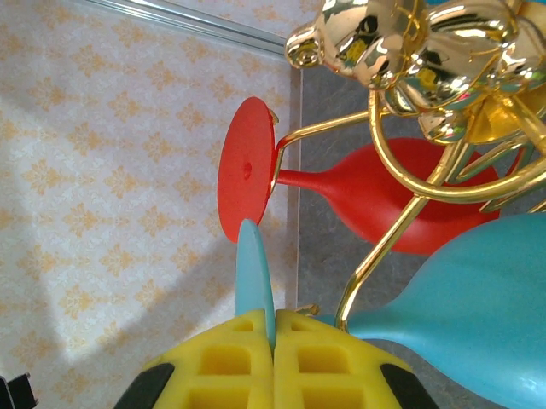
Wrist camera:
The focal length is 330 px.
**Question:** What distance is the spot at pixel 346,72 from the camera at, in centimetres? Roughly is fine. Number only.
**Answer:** 7

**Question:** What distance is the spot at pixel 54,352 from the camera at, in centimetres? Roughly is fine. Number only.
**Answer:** 56

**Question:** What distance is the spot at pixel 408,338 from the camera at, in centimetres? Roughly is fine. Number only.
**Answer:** 12

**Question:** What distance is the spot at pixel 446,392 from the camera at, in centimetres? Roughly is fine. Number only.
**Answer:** 39

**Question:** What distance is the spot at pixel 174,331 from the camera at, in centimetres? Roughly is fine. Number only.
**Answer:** 65

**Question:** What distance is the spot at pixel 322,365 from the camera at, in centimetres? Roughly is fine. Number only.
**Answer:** 7

